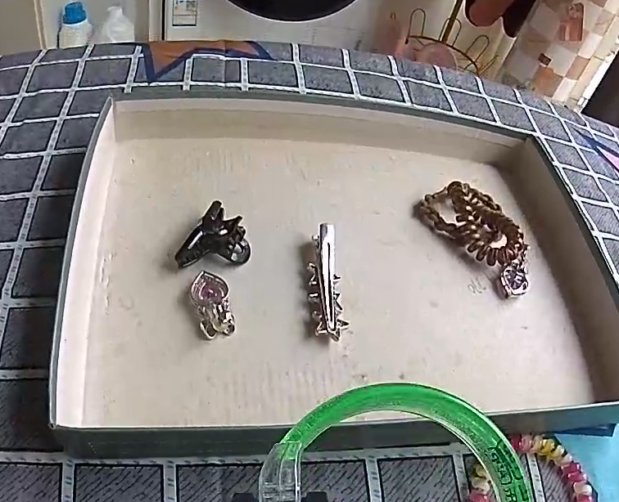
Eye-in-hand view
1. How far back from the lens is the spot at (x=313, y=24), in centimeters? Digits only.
135
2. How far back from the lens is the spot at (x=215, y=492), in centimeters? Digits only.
18
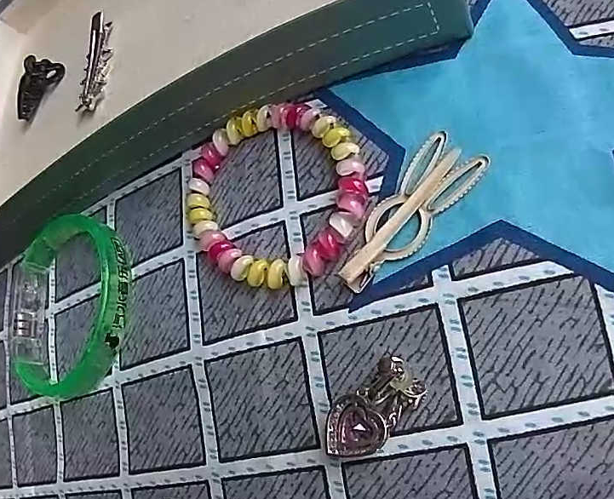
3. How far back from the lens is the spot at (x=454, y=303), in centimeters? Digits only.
14
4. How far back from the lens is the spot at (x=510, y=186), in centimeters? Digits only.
14
